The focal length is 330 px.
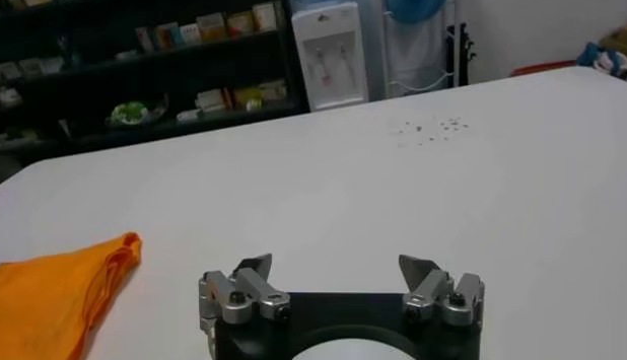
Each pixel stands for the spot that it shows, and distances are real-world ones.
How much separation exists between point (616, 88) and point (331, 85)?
4.057 feet

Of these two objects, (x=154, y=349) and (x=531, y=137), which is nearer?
(x=154, y=349)

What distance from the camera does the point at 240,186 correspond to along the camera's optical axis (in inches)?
19.66

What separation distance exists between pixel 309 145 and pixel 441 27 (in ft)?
5.240

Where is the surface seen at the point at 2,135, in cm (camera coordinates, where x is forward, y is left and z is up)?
(221.9, 204.7, 29.3)

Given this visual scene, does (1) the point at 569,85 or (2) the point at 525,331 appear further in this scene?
(1) the point at 569,85

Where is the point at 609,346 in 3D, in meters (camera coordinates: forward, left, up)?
(0.218, -0.199, -0.112)

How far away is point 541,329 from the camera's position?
0.236 m

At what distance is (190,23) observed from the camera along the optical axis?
6.154 ft

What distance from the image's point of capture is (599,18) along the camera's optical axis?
170.5 centimetres

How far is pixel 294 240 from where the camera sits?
374 millimetres

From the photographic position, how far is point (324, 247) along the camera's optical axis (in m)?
0.354

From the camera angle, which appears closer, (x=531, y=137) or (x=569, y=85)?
(x=531, y=137)

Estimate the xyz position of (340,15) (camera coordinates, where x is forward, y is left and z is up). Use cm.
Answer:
(144.4, -11.7, 71.4)

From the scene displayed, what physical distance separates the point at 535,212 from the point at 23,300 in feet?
1.785

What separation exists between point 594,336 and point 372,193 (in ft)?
0.804

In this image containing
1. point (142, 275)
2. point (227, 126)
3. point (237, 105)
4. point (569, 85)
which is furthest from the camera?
point (227, 126)

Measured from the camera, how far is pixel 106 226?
0.481 meters

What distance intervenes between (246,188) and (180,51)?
1.485 m

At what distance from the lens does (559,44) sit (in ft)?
5.855

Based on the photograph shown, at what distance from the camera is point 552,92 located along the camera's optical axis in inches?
21.39

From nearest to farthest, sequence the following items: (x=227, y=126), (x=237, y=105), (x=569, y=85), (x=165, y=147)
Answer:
(x=569, y=85) → (x=165, y=147) → (x=237, y=105) → (x=227, y=126)

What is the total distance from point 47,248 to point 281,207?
1.100 feet
